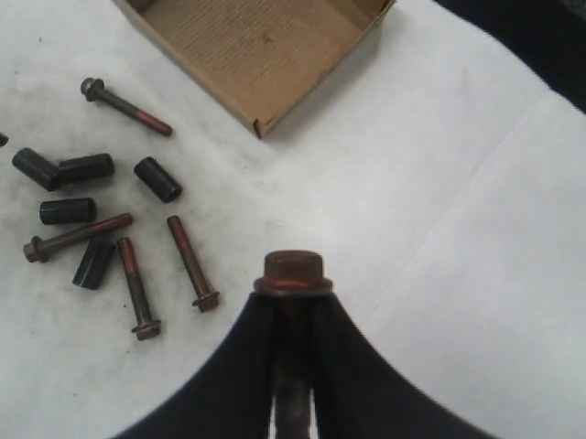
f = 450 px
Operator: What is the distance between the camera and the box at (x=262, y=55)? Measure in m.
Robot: 0.366
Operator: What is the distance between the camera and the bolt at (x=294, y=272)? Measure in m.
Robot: 0.106
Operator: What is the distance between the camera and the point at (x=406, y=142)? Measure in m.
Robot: 0.353
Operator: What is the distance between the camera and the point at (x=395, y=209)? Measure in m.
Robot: 0.342
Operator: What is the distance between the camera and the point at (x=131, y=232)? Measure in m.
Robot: 0.337
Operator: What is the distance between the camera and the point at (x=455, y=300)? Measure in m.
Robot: 0.328
